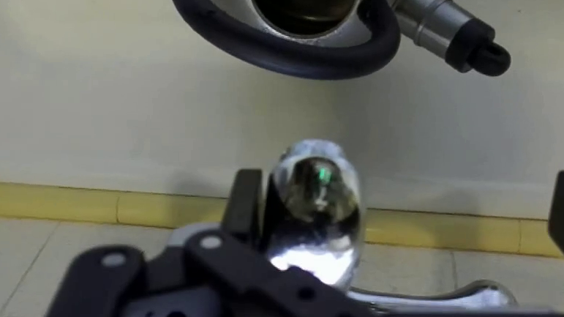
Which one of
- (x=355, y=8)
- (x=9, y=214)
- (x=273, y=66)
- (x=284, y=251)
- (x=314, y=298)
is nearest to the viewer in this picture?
(x=314, y=298)

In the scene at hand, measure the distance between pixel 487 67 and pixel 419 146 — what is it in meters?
0.125

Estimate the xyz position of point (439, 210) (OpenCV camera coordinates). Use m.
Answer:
(0.128, 0.042, 0.432)

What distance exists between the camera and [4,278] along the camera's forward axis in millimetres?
427

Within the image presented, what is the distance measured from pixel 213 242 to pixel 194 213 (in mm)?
343

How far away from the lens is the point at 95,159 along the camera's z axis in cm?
45.9

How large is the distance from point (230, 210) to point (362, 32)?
10.15 inches

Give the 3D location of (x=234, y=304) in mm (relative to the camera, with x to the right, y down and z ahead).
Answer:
(-9, 27, 100)

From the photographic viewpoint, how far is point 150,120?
48.7cm

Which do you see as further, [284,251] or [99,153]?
[99,153]

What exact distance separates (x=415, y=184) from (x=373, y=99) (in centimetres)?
10.2

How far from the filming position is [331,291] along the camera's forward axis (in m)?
0.093

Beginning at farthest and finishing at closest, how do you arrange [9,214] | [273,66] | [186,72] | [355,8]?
[186,72] > [9,214] > [355,8] > [273,66]

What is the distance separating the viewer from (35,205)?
0.469 meters

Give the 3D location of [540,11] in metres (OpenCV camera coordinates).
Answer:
(0.228, -0.130, 0.459)

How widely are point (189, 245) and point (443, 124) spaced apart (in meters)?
0.392

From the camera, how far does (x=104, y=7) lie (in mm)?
518

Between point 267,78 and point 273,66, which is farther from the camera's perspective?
point 267,78

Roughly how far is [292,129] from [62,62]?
247 mm

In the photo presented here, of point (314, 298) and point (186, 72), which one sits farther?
point (186, 72)

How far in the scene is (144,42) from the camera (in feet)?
1.745

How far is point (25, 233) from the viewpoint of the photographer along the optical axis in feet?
1.511

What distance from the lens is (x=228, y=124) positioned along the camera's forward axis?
481 millimetres
